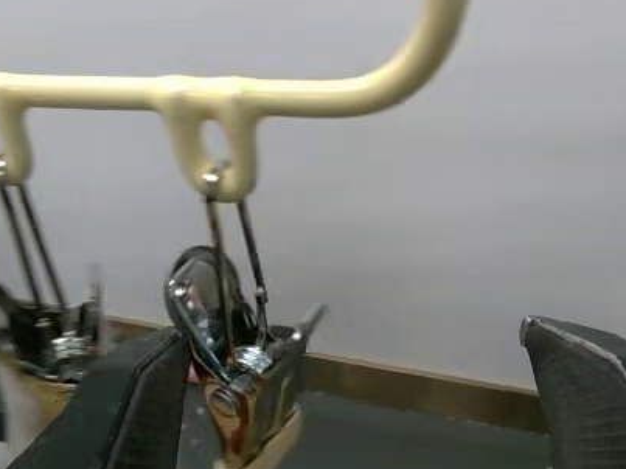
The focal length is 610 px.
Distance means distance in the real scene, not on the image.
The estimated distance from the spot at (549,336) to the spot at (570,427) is 1.6 cm.
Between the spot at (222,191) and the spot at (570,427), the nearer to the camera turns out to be the spot at (570,427).
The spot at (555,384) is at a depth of 9.4 cm.
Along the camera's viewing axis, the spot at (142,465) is 7.4 cm out.
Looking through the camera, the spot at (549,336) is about 9.8 cm away.
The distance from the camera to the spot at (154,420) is 8.1 cm.
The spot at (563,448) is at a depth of 8.9 cm.
